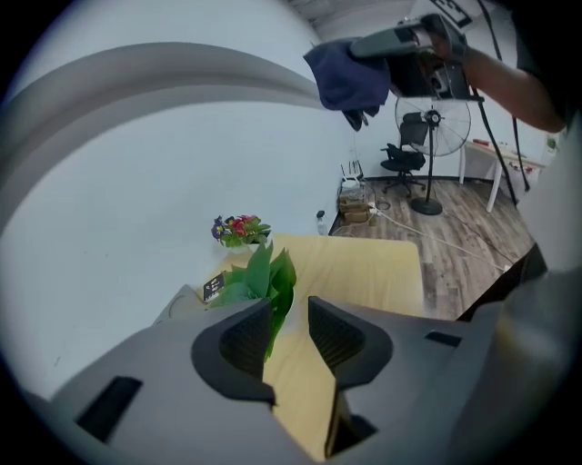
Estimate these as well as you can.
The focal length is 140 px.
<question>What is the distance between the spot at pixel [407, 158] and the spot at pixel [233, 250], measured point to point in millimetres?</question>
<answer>Straight-line distance, the spot at pixel [407, 158] to the spot at pixel [233, 250]: 2308 millimeters.</answer>
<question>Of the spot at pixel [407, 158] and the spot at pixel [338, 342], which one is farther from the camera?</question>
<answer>When the spot at pixel [338, 342] and the spot at pixel [407, 158] are compared by camera distance, the farther is the spot at pixel [407, 158].</answer>
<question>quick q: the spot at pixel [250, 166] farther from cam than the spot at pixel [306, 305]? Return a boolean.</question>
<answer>True</answer>
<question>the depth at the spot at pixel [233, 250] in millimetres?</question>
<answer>Relative to the camera, the spot at pixel [233, 250] sits at a depth of 474 millimeters.</answer>
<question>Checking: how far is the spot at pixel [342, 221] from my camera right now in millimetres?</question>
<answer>Relative to the camera, the spot at pixel [342, 221] sits at a depth of 1634 millimeters.</answer>
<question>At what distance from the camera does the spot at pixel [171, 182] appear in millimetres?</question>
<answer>The spot at pixel [171, 182] has a depth from the camera of 337 millimeters.</answer>
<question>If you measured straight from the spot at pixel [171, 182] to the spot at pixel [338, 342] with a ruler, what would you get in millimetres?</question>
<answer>As the crow flies, the spot at pixel [171, 182] to the spot at pixel [338, 342] is 539 millimeters.</answer>
